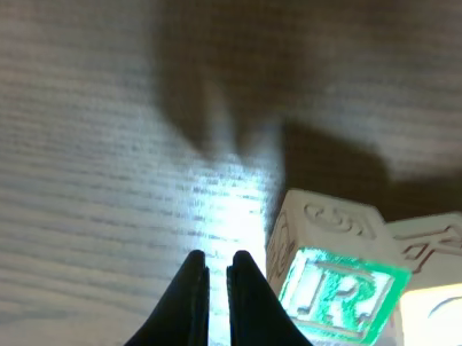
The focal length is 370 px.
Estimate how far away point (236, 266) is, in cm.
8.3
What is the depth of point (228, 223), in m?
0.128
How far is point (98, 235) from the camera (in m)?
0.134
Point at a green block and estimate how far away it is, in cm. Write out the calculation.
Position in the image: (341, 292)
Edge pixels: (283, 286), (391, 312)
Size in the image = √((391 - 283)² + (312 - 286)²) = 111 px
Physical size ≈ 2.9 cm
Depth = focal length · physical size / size in the image = 370 · 2.9 / 111 = 9.7 cm
